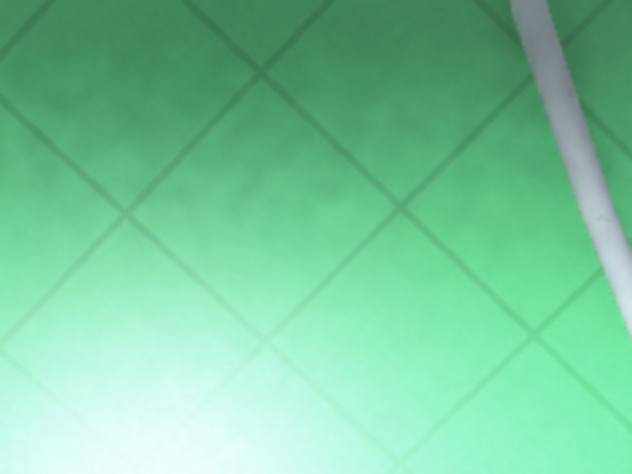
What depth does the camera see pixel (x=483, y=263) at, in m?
0.147
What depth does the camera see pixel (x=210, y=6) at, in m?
0.137
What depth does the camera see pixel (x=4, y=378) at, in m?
0.146
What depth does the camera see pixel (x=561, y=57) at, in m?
0.138
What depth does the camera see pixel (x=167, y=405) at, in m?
0.148
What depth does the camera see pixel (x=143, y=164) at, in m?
0.141
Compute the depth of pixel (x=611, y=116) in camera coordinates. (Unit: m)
0.144
